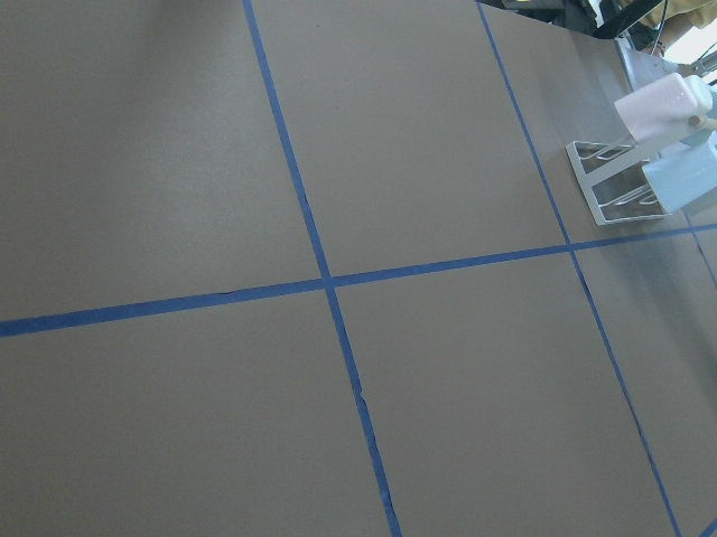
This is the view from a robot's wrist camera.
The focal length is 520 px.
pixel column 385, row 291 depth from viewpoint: 0.503 m
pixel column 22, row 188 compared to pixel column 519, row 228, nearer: pixel column 22, row 188
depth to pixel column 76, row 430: 0.327 m
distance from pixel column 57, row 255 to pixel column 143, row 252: 0.056 m
